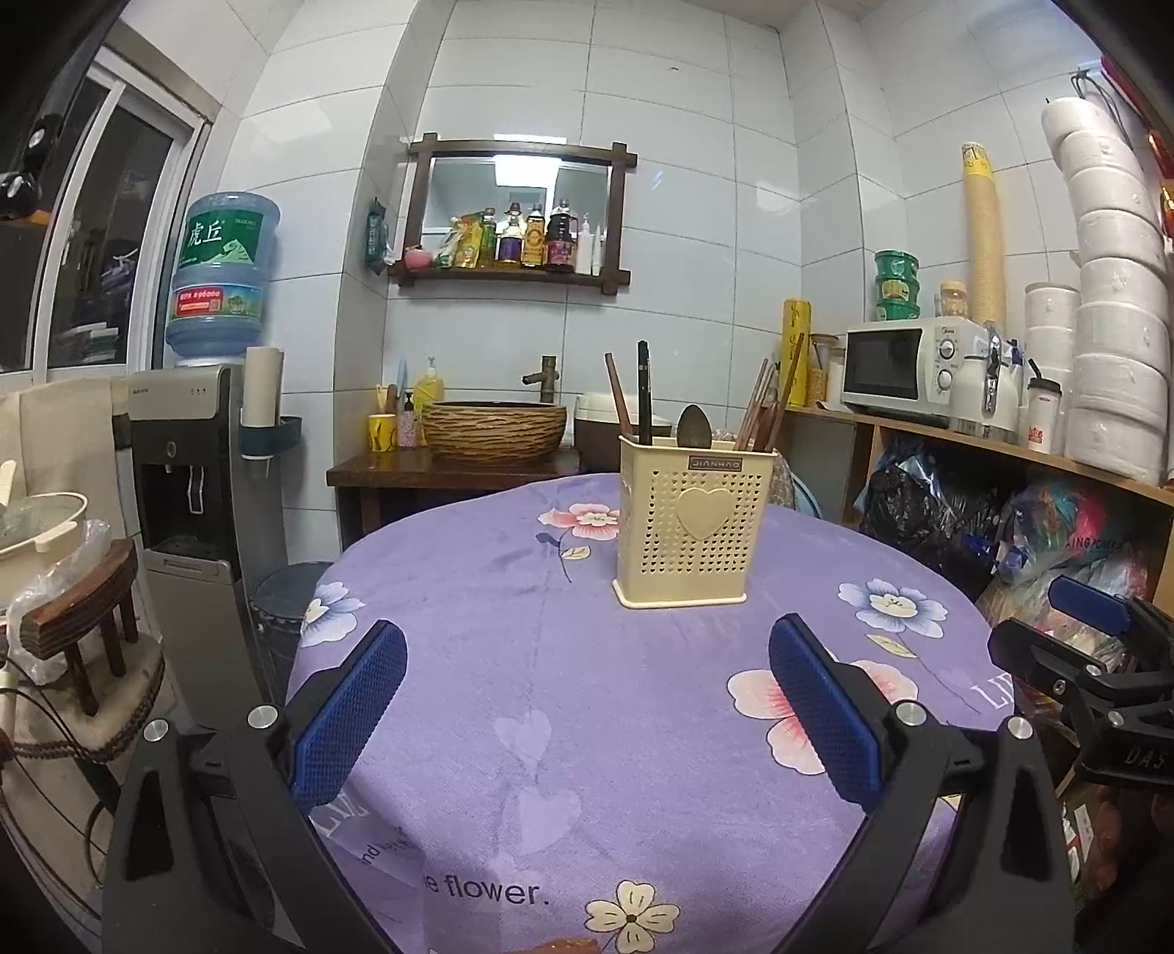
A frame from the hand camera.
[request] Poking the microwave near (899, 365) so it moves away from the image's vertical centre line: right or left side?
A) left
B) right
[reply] A
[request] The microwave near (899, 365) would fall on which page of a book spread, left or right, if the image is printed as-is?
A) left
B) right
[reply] B
